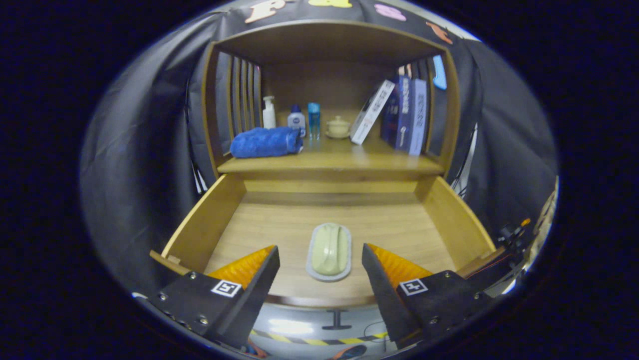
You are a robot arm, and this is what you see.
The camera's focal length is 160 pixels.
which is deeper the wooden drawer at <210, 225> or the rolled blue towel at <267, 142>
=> As for the wooden drawer at <210, 225> and the rolled blue towel at <267, 142>, the farther away is the rolled blue towel.
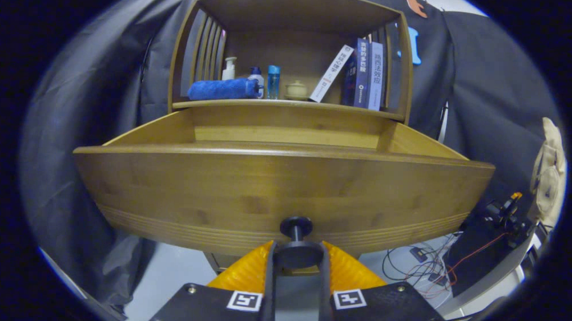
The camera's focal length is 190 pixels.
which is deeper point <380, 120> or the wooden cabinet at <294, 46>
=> As for point <380, 120> and the wooden cabinet at <294, 46>, the farther away is the wooden cabinet at <294, 46>.
